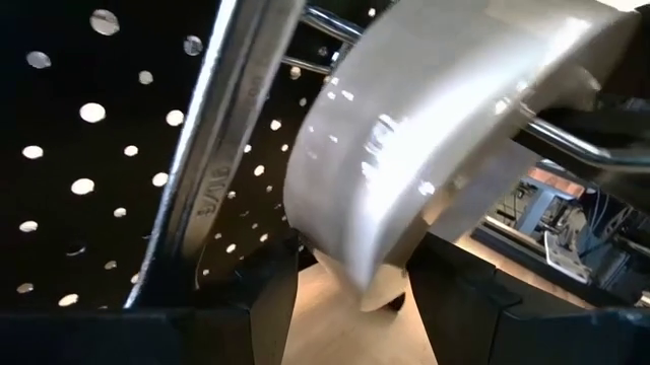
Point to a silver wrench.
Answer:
[219, 152]

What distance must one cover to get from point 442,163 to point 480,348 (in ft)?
0.125

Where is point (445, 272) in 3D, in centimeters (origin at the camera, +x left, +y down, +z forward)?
(-2.8, 2.1, 7.9)

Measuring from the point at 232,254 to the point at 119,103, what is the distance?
0.367 ft

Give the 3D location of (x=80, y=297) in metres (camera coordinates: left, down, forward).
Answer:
(0.094, 0.043, 0.123)

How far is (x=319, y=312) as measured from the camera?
0.823 feet

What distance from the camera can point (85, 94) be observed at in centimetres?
9.1

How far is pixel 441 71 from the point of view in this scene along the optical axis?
6.5 cm

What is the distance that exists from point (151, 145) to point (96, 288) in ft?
0.205

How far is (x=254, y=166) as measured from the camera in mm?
163

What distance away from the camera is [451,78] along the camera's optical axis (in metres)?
0.064

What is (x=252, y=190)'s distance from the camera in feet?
0.563

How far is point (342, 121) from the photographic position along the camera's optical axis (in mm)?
72

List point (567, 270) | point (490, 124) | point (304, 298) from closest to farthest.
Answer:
point (490, 124) → point (304, 298) → point (567, 270)

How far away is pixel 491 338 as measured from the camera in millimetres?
62

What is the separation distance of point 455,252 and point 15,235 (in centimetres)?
12.5

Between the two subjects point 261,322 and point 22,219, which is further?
point 22,219

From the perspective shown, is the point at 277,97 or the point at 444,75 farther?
the point at 277,97
